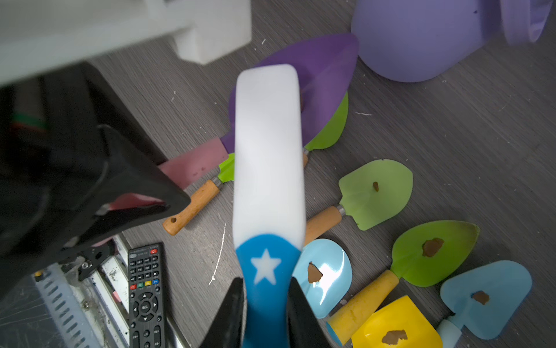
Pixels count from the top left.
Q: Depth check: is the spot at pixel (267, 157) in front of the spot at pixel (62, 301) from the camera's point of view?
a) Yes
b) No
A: a
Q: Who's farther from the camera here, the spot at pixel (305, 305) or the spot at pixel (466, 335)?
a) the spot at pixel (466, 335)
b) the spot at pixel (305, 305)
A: a
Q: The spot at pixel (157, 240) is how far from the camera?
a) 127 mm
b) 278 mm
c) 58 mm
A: b
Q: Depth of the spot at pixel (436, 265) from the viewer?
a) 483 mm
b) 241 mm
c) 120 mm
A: b
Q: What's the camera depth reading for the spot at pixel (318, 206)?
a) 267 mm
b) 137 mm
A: a
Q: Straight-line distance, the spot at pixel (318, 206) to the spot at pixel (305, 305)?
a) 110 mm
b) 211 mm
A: b
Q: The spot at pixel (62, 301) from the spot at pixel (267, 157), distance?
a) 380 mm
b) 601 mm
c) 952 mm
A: a
